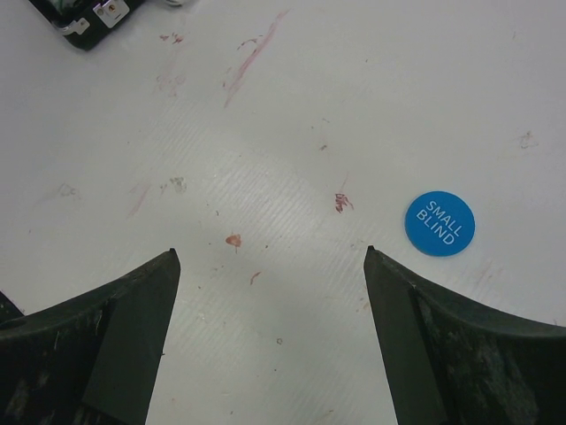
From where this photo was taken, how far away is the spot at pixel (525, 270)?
The spot at pixel (525, 270) sits about 9.8 in away.
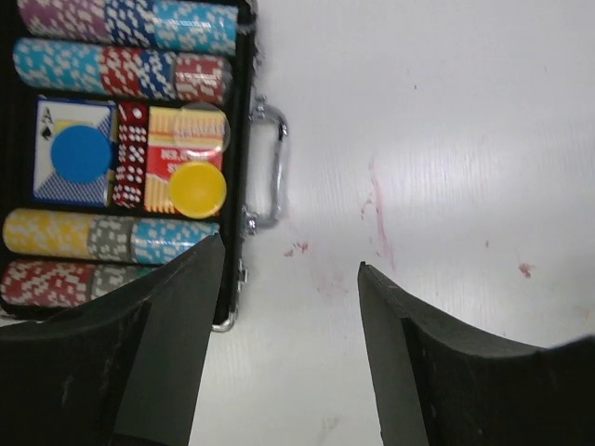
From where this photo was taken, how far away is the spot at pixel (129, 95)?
The spot at pixel (129, 95) sits about 12.3 in away.
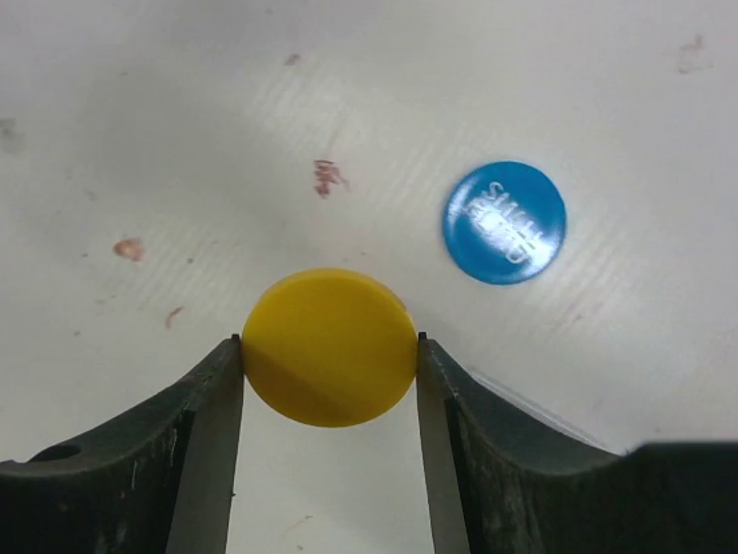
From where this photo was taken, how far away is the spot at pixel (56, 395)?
The spot at pixel (56, 395) sits about 9.3 in away.
